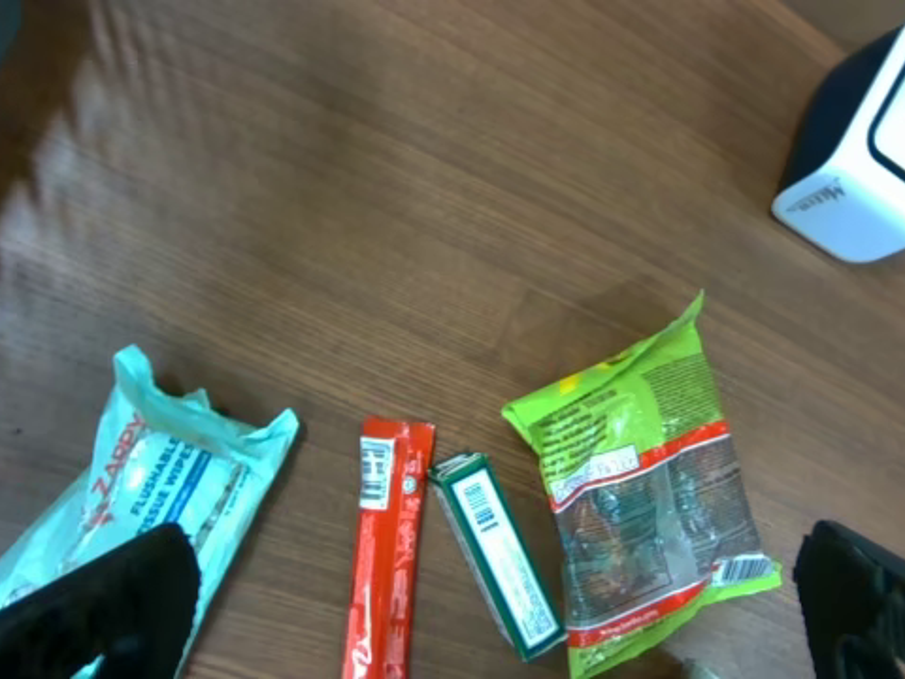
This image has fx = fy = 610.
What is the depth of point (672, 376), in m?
0.324
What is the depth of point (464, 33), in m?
0.343
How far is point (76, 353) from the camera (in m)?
0.260
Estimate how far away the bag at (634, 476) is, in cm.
31.9
